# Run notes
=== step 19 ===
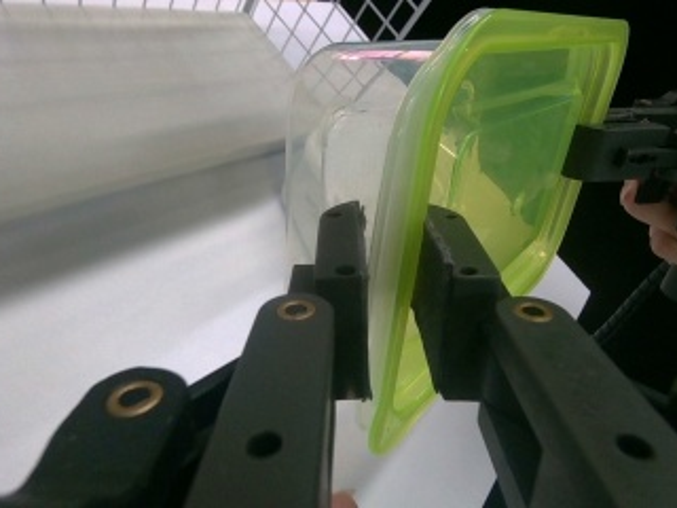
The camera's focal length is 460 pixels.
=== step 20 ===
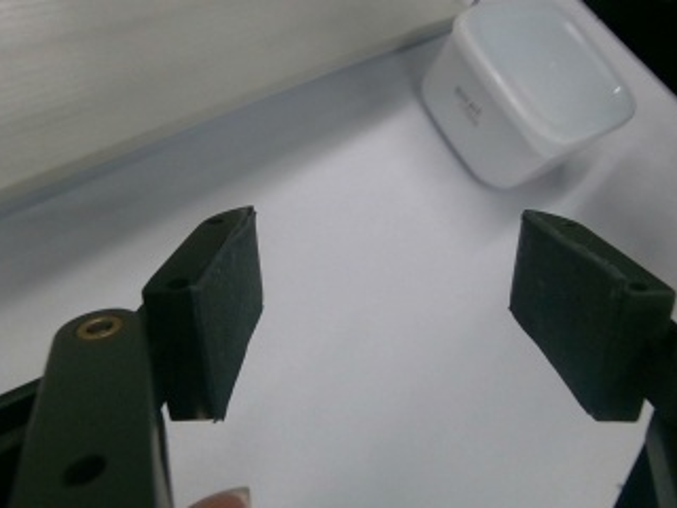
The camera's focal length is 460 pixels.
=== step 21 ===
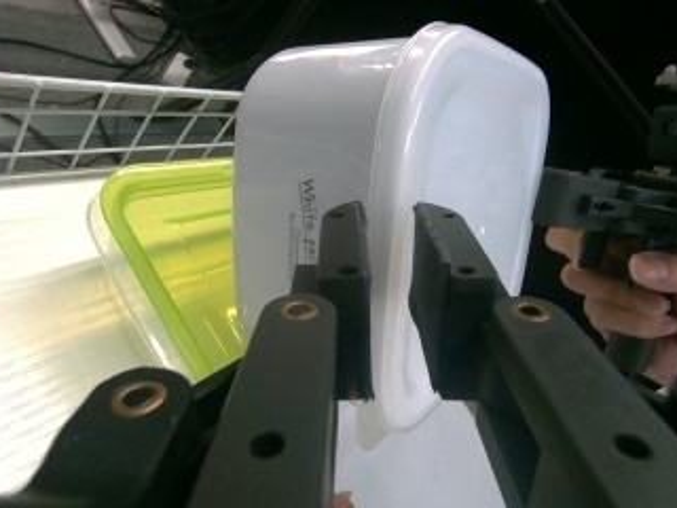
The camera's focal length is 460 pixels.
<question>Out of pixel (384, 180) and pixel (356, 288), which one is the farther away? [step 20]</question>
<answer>pixel (384, 180)</answer>
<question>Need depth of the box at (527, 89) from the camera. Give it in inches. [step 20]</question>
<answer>10.6</answer>
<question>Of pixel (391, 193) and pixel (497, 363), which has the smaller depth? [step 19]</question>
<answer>pixel (497, 363)</answer>
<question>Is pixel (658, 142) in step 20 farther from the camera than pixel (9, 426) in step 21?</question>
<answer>yep</answer>
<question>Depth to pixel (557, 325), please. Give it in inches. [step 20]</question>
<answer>3.7</answer>
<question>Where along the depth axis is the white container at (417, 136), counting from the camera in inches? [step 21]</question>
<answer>4.2</answer>
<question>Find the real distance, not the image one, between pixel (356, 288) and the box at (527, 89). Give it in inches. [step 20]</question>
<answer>6.2</answer>
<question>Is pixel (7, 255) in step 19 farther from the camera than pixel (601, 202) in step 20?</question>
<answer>nope</answer>
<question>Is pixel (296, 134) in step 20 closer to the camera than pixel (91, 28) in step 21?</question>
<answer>yep</answer>
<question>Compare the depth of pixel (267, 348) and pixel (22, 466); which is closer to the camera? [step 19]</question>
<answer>pixel (267, 348)</answer>
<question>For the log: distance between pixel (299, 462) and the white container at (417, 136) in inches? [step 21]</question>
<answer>3.2</answer>
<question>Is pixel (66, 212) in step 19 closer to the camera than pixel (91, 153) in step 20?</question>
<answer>nope</answer>
